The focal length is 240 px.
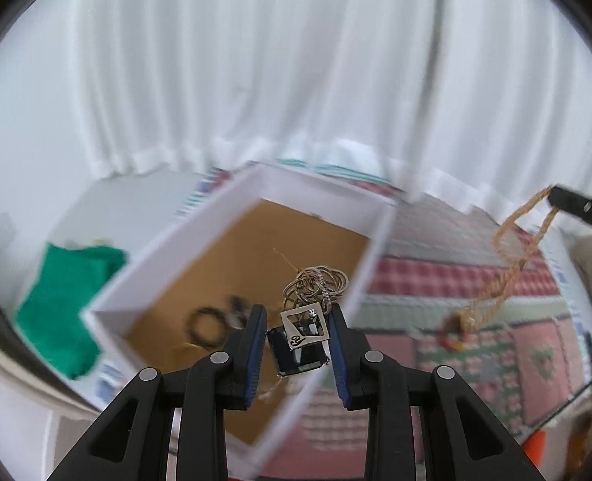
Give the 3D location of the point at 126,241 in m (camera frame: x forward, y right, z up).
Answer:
(0.472, -0.403, 0.001)

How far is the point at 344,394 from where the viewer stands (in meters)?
0.07

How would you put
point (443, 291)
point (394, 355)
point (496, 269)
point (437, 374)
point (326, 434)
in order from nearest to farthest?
point (437, 374)
point (326, 434)
point (394, 355)
point (443, 291)
point (496, 269)

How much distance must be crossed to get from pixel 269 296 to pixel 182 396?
0.32 meters

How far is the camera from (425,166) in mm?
524

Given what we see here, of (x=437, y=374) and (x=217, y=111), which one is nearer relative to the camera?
(x=437, y=374)

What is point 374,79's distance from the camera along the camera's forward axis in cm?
49.6

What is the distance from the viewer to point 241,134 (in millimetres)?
609

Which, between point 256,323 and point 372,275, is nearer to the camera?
point 256,323

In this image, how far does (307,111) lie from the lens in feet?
1.91

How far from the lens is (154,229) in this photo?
50.4cm

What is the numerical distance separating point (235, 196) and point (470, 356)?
1.768ft

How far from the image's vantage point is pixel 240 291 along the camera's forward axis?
1.267ft

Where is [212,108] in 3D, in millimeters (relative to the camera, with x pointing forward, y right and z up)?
(578, -232, 373)

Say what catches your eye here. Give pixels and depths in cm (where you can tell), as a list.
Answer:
- tangled thin chain (316, 286)
- green cloth (66, 296)
- patchwork quilt (472, 280): 41.4 cm
- silver square pendant (305, 330): 10.9 cm

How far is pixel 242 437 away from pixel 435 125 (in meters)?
0.68

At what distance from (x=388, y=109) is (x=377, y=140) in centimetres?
10.2

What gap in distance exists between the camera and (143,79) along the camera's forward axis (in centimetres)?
47.7
